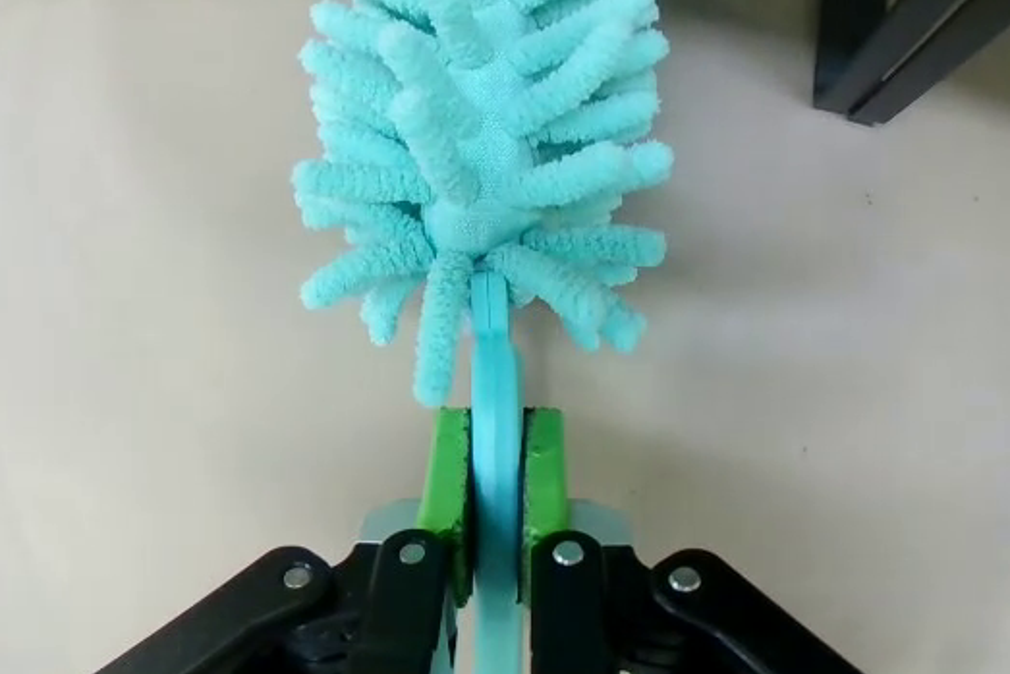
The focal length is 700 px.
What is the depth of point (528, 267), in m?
0.114
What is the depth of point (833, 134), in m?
0.185
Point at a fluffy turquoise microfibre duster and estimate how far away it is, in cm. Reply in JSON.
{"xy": [485, 103], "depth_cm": 11.2}
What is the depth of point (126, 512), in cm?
24.3
